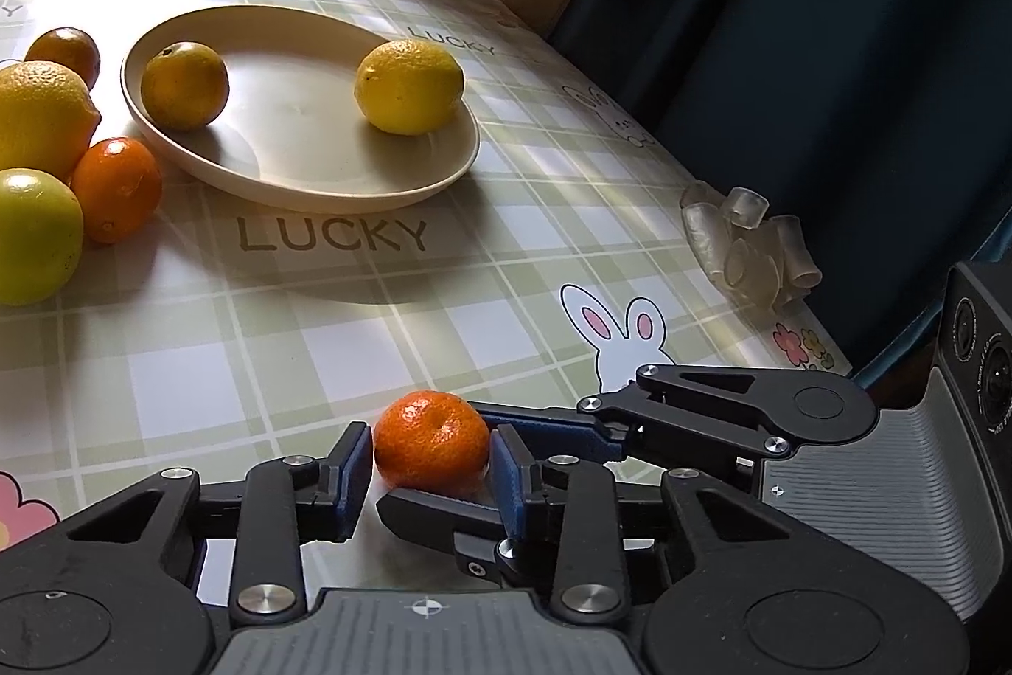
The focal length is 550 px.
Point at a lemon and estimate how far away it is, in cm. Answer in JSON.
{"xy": [408, 88], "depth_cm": 26.7}
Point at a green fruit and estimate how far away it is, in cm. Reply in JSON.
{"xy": [23, 218], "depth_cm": 13.5}
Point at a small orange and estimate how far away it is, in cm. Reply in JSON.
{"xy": [117, 178], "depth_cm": 17.3}
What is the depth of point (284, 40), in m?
0.318
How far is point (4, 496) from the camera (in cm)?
11.8
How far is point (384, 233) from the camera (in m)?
0.251
